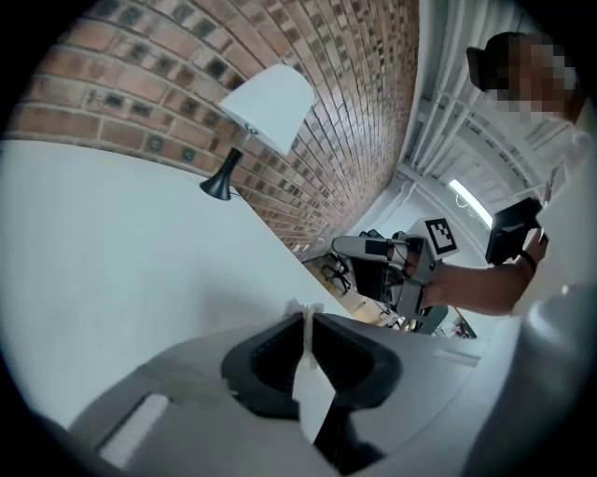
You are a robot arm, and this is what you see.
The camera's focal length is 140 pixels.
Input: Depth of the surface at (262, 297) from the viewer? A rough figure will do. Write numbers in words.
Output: Two hundred one millimetres.
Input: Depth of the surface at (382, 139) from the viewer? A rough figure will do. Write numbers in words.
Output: One thousand forty-two millimetres.
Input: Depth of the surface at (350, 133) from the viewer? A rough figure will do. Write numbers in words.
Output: Seven hundred eighteen millimetres.
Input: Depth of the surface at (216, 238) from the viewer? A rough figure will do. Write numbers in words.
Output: Two hundred thirty millimetres.
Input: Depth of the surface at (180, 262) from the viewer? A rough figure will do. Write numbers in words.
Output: One hundred forty-six millimetres.
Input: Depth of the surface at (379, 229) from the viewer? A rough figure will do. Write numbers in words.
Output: Two thousand eight hundred ninety-three millimetres.
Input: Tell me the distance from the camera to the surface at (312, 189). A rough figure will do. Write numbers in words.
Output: Nine hundred thirteen millimetres.
